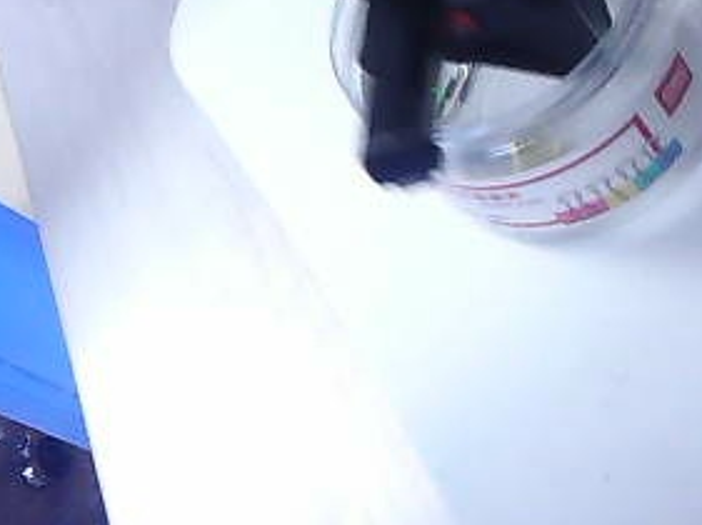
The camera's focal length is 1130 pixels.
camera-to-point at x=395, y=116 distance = 238 mm
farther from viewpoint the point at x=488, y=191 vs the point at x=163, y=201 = the point at x=163, y=201
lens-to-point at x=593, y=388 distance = 319 mm
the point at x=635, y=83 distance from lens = 286 mm
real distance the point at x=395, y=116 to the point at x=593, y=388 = 118 mm
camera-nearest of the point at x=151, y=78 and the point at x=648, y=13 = the point at x=648, y=13
